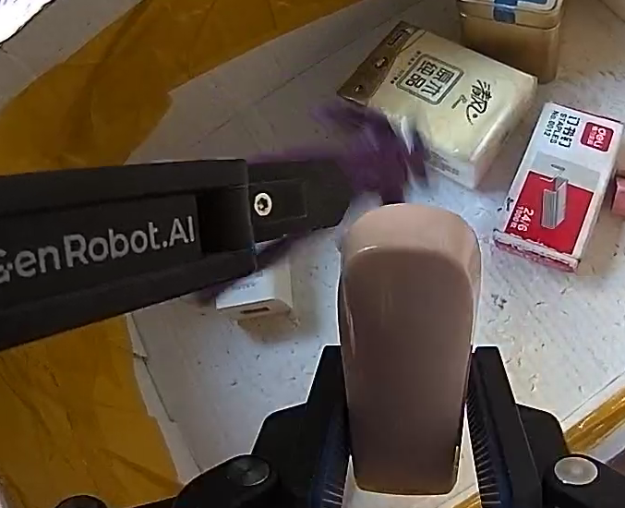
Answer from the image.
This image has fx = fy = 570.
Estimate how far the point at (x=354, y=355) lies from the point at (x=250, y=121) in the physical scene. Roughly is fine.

217 millimeters

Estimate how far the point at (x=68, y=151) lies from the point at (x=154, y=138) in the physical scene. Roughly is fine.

46 millimeters

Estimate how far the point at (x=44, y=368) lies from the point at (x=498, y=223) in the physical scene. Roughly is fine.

179 millimeters

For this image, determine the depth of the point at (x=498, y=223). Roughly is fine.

216 millimeters

